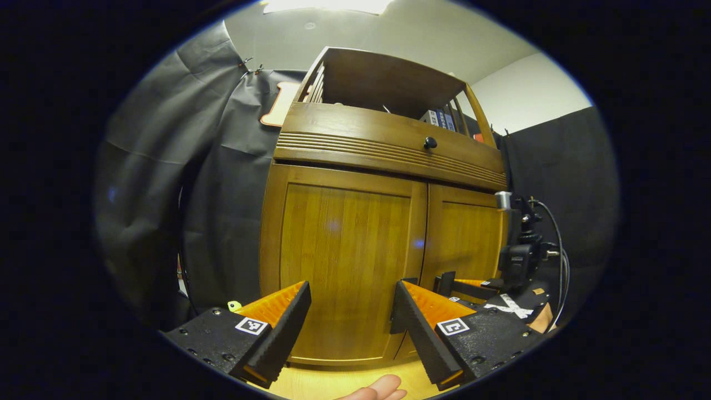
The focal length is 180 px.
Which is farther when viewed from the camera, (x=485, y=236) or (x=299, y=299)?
(x=485, y=236)

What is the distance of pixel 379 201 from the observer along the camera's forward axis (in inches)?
11.01

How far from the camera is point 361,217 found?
10.72 inches

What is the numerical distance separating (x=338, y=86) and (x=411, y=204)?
67.9 cm

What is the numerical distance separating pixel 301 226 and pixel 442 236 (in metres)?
0.24

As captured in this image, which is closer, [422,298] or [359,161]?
[422,298]

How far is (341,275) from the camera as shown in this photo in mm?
255

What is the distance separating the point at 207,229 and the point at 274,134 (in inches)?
21.11

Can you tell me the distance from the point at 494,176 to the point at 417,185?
236 mm

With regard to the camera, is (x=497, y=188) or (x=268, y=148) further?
(x=268, y=148)

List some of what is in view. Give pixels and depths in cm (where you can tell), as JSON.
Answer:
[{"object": "black knob", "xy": [430, 143], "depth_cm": 29.3}, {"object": "light wooden table", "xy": [333, 383]}]

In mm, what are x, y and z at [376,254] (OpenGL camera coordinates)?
(35, -92, -270)

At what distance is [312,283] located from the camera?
24.5cm

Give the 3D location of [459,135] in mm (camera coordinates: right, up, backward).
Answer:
(243, 179, -334)

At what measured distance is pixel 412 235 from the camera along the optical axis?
0.28 metres

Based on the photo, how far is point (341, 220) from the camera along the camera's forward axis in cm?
26.6

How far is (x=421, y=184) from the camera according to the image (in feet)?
0.97

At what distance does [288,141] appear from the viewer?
0.27 metres
